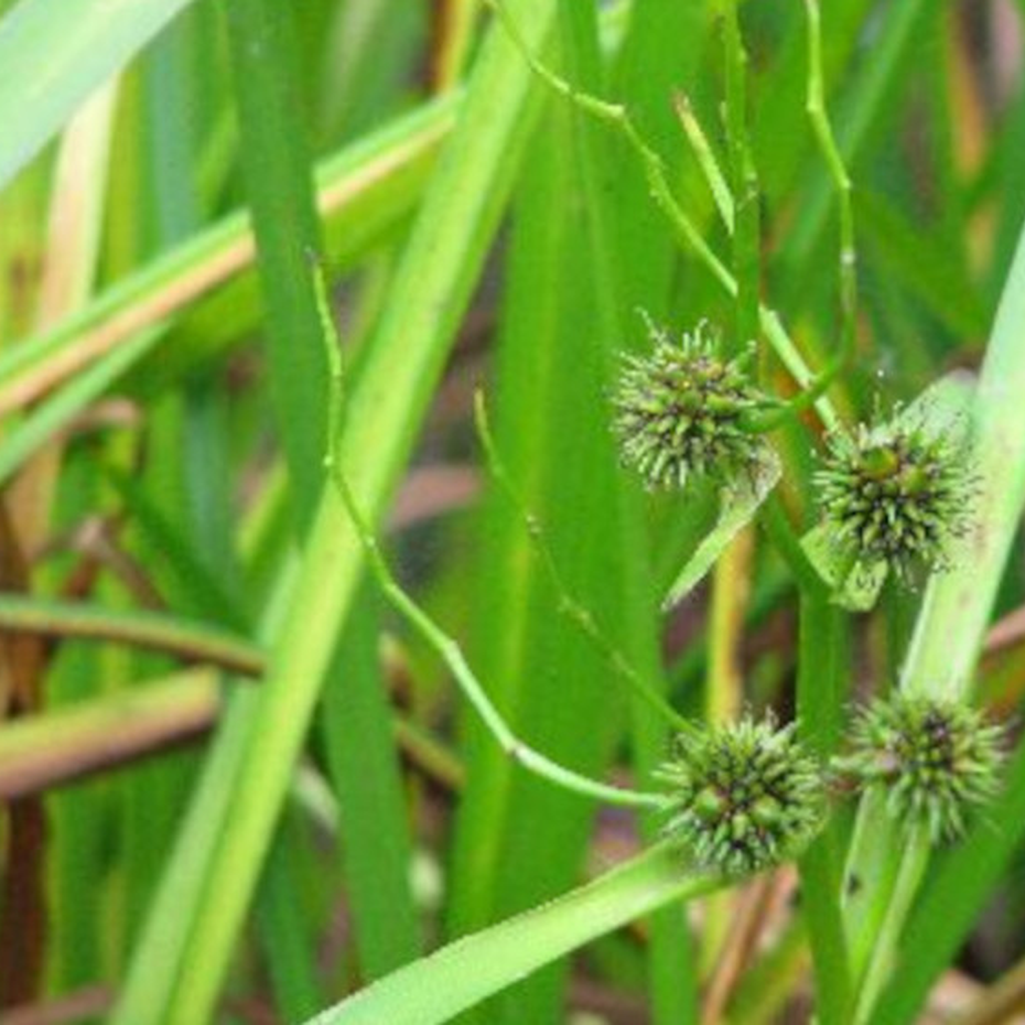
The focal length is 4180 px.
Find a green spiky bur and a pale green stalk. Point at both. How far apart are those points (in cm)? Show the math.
Green spiky bur: at (744, 795), depth ≈ 49.0 cm
Pale green stalk: at (429, 623), depth ≈ 51.7 cm
Offset in the image plane ≈ 4.3 cm
Depth offset = 51.7 − 49.0 = 2.7 cm
Total distance = √(offset in the image plane² + depth offset²) = √(4.3² + 2.7²) = 5.1 cm
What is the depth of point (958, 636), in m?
0.559
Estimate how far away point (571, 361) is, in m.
0.617
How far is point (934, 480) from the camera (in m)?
0.475
